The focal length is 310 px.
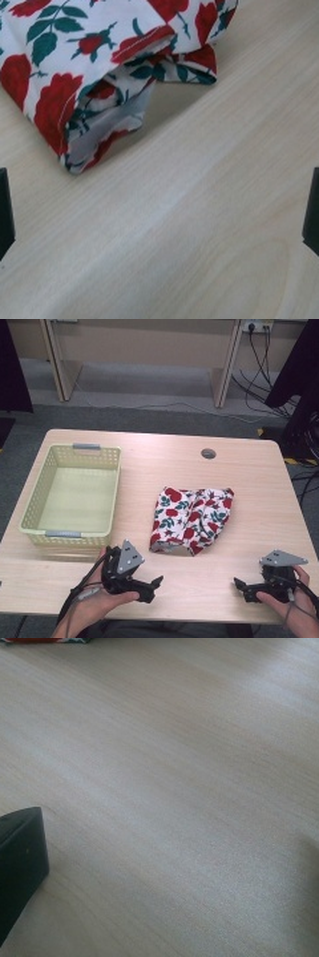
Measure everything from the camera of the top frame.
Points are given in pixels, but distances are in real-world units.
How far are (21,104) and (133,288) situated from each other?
0.372ft

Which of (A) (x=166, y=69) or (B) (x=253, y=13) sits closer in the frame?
(A) (x=166, y=69)

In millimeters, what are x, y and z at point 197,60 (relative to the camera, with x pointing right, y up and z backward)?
(24, 65, -206)

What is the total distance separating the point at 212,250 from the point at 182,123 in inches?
3.04

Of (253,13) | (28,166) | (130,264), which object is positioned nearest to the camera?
(130,264)

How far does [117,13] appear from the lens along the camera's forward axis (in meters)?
0.164

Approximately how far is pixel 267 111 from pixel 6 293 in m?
0.171

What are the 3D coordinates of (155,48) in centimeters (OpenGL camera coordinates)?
(-0.2, 5.6, -15.8)

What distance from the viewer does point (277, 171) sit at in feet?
0.566

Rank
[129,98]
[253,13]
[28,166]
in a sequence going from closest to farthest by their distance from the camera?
1. [28,166]
2. [129,98]
3. [253,13]

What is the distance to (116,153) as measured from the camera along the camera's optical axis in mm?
172

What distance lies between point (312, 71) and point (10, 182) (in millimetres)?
207

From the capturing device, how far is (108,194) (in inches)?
6.17

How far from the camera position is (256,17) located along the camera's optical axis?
261 mm

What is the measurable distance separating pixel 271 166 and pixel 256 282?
6.4cm

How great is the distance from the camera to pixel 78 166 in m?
0.163

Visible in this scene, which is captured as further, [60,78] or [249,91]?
[249,91]

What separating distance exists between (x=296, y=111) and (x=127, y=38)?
11.4 cm

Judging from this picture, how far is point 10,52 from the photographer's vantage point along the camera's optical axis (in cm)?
17.4

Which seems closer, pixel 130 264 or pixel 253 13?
pixel 130 264

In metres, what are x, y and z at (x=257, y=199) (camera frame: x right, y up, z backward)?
(0.049, -0.020, -0.161)

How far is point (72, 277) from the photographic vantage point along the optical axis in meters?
0.132

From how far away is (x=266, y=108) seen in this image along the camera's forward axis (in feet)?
0.655
